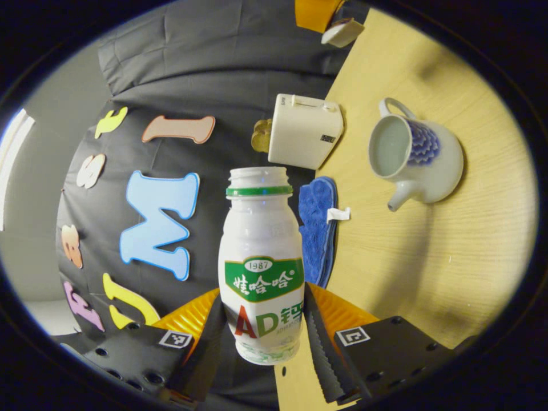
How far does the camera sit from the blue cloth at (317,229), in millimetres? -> ~419 mm.
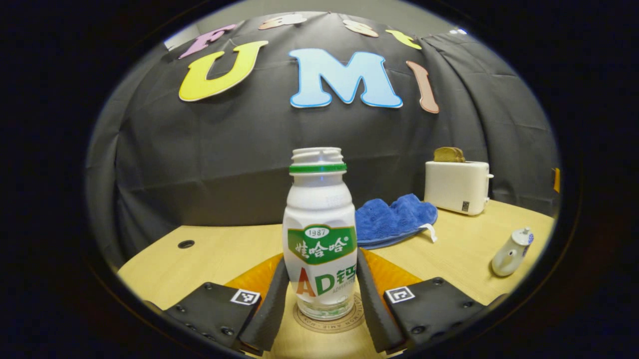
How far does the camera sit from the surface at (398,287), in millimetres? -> ~64 mm.
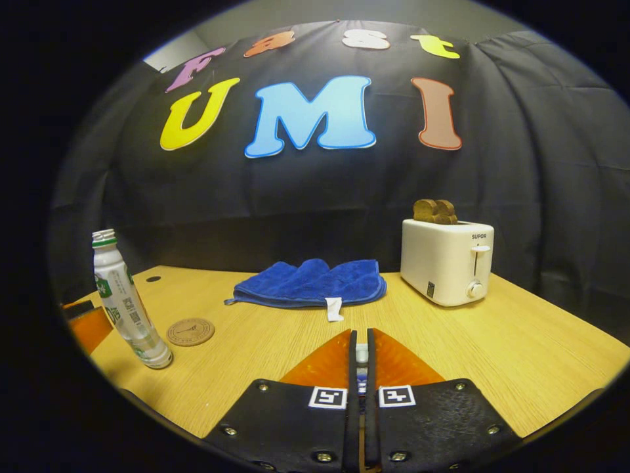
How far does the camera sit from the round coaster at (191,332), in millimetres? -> ~267 mm.
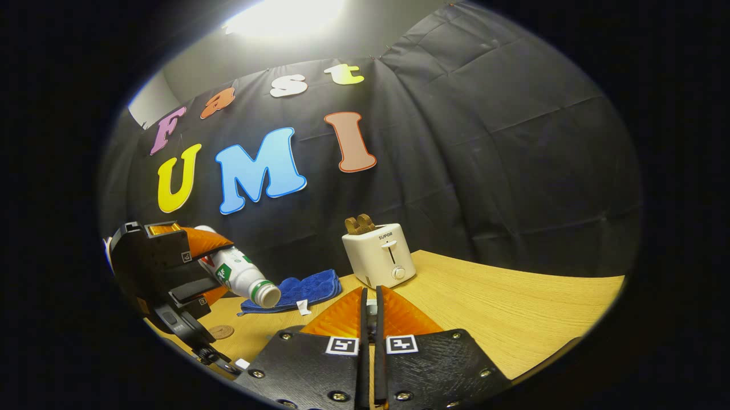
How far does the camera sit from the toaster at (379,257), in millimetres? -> ~418 mm.
